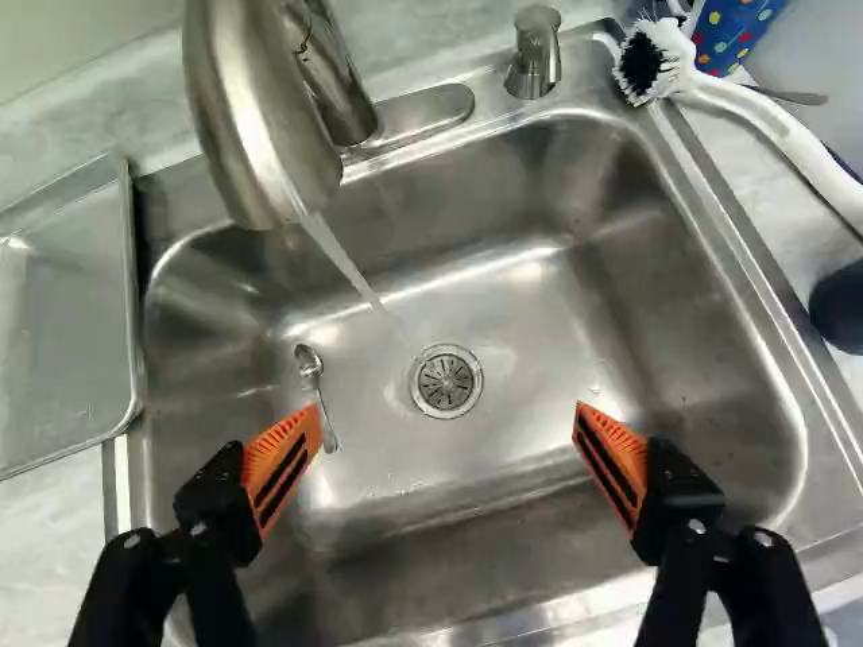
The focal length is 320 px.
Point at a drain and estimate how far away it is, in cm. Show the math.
Pixel: (445, 382)
Edges: (447, 344), (447, 418)
Apparent size = 418 - 344 = 74 px
Physical size: about 11.4 cm
Depth = focal length * physical size / apparent size = 320 * 11.4 / 74 = 49.3 cm
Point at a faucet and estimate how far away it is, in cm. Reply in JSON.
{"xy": [250, 128], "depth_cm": 11.2}
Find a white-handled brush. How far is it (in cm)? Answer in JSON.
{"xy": [769, 121], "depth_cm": 27.7}
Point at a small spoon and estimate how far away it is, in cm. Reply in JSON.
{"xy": [320, 394], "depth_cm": 50.4}
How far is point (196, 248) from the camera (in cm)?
35.3
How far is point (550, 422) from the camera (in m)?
0.46
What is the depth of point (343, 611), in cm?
29.7
